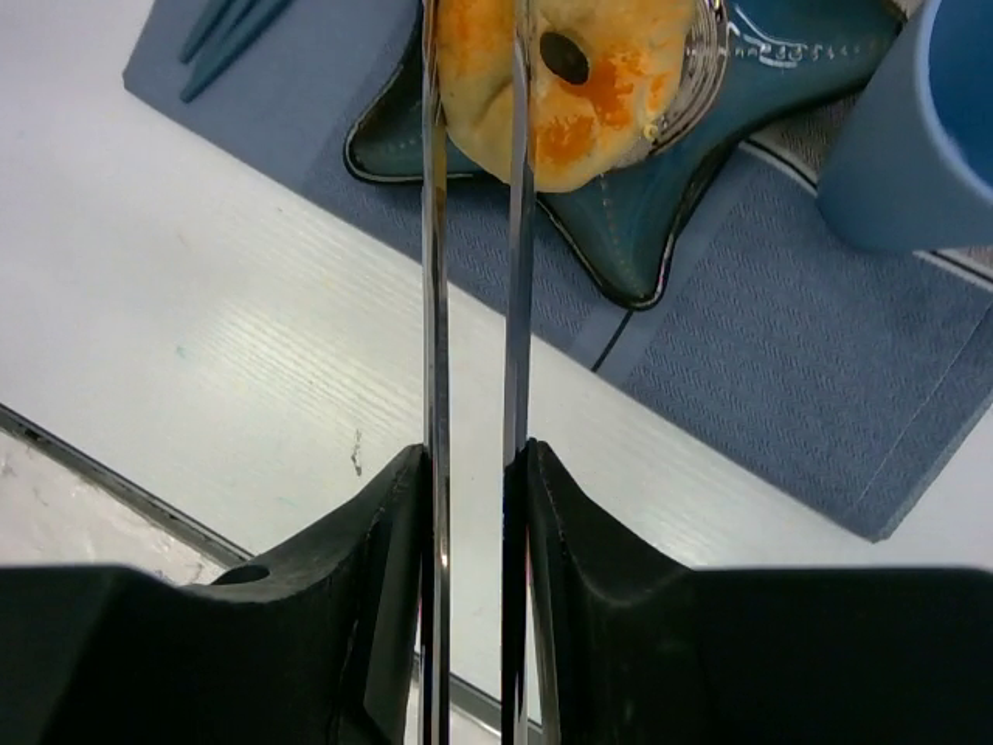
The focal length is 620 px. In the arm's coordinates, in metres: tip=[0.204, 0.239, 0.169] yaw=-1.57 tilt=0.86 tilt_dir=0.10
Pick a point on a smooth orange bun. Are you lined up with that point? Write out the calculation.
Smooth orange bun: pixel (595, 112)
Spot straight below the gripper: (523, 412)
Error right in the picture ≈ 0.031 m
Error up in the picture ≈ 0.104 m
Picture right, in the arm's axes = (cos(yaw), sin(yaw)) = (cos(-1.57), sin(-1.57)) = (0.001, -1.000)
Picture up, in the arm's axes = (-sin(yaw), cos(yaw)) = (1.000, 0.001)
Move = error right × picture right + error up × picture up = 0.031 × (0.001, -1.000) + 0.104 × (1.000, 0.001) = (0.104, -0.031) m
Target = tip + move = (0.204, 0.239) + (0.104, -0.031) = (0.308, 0.208) m
Distance to move = √(0.104² + (-0.031)²) = 0.109 m
Lined up (within 0.02 m)? 0.109 ≥ 0.02, so no
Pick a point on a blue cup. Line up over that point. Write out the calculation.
Blue cup: pixel (908, 171)
Spot straight below the gripper: (523, 412)
Error right in the picture ≈ 0.117 m
Error up in the picture ≈ 0.075 m
Picture right, in the arm's axes = (cos(yaw), sin(yaw)) = (cos(-1.57), sin(-1.57)) = (0.001, -1.000)
Picture up, in the arm's axes = (-sin(yaw), cos(yaw)) = (1.000, 0.001)
Move = error right × picture right + error up × picture up = 0.117 × (0.001, -1.000) + 0.075 × (1.000, 0.001) = (0.075, -0.117) m
Target = tip + move = (0.204, 0.239) + (0.075, -0.117) = (0.279, 0.122) m
Distance to move = √(0.075² + (-0.117)²) = 0.139 m
Lined up before the move (within 0.02 m)? 0.139 ≥ 0.02, so no
